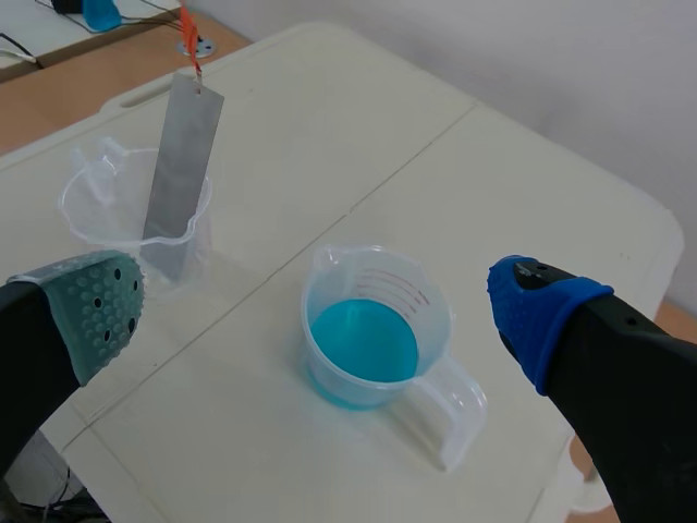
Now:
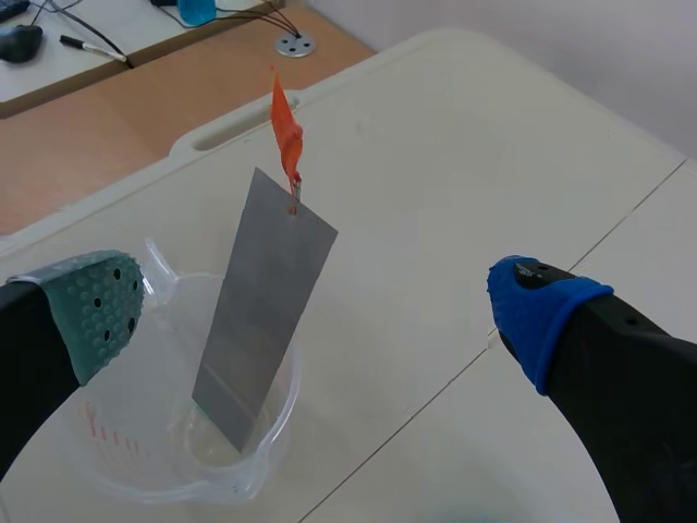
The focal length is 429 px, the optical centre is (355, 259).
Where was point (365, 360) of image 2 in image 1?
[261, 227]
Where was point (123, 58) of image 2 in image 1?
[33, 59]
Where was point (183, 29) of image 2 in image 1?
[90, 34]
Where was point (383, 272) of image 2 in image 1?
[271, 177]
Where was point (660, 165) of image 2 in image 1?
[461, 106]
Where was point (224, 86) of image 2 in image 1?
[135, 82]
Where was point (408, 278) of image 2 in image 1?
[289, 179]
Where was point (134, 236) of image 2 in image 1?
[81, 165]
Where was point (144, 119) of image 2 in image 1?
[60, 111]
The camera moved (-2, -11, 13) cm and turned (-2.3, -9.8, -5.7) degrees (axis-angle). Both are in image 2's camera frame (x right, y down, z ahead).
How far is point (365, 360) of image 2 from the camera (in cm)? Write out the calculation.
In image 1: (261, 227)
Lens distortion: small
Without the rotation = (261, 227) rotated by (2.3, 9.8, 5.7) degrees = (340, 205)
Parallax in y = 205 - 360 = -155 px
Pixels from centre = 205 - 259 = -54 px
Depth = (focal length * move down - pixels from centre * move ahead) / parallax = (429 * (-11) - (-54) * 13) / (-155) = (-4719 - (-702)) / (-155) = -4017 / (-155) = 25.9 cm
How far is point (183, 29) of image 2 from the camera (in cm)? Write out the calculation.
In image 1: (90, 34)
Lens distortion: small
Without the rotation = (90, 34) rotated by (2.3, 9.8, 5.7) degrees = (200, 10)
Parallax in y = 10 - 29 = -19 px
Pixels from centre = 10 - 259 = -249 px
Depth = (focal length * move down - pixels from centre * move ahead) / parallax = (429 * (-11) - (-249) * 13) / (-19) = (-4719 - (-3237)) / (-19) = -1482 / (-19) = 78.0 cm
